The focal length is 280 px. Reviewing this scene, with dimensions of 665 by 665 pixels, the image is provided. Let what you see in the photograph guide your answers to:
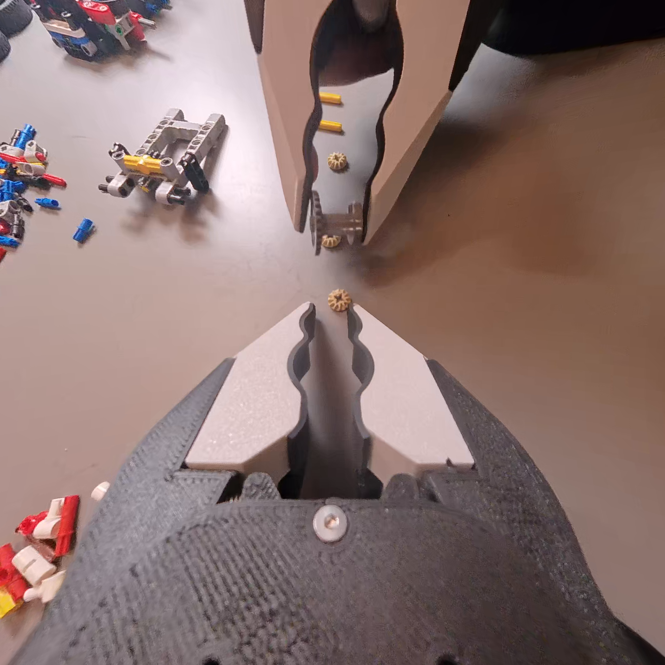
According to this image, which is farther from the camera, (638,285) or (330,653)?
(638,285)

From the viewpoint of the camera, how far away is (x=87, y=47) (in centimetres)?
22.4

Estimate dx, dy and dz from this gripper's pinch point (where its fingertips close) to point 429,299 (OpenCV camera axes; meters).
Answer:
(0.054, -0.004, 0.003)

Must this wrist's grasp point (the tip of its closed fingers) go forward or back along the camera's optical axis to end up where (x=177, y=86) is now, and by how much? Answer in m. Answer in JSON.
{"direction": "forward", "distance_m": 0.067}

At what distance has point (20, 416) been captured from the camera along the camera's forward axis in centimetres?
15.1

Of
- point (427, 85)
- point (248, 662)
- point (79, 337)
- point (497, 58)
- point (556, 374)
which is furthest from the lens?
point (497, 58)

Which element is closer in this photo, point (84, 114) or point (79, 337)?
point (79, 337)

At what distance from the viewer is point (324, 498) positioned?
13.4cm

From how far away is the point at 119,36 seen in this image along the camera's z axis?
0.222 meters

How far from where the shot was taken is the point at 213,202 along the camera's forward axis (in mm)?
185

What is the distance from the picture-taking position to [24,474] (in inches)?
5.59

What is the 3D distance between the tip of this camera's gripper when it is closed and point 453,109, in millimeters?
169

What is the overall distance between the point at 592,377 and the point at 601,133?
0.162 metres

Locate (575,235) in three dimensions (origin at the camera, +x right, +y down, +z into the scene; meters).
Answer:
(0.140, -0.056, 0.161)

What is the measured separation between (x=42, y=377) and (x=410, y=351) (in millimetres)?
200

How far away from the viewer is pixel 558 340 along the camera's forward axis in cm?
14.5

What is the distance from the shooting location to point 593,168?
17.3cm

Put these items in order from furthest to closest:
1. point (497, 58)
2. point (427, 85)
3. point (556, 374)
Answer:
point (497, 58) > point (556, 374) > point (427, 85)

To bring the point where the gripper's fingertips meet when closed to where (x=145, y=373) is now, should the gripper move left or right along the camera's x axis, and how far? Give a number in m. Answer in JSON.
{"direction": "left", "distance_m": 0.103}

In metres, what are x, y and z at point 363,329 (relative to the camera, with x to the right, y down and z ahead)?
(0.012, -0.001, 0.110)

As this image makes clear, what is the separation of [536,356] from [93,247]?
27.1 cm

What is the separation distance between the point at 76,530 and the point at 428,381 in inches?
7.01

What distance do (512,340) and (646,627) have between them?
0.121 meters

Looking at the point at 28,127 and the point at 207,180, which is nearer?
the point at 207,180

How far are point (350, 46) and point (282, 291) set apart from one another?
0.122m

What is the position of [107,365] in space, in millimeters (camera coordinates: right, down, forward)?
(-126, 18, 157)

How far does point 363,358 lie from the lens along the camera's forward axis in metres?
0.102
